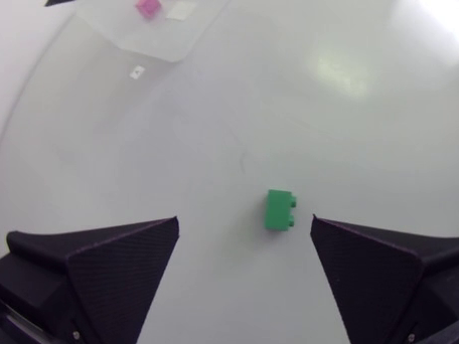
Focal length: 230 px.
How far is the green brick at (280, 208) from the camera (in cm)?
18.4
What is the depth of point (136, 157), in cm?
24.0
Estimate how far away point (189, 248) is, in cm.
21.2
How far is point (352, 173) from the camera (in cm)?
20.3
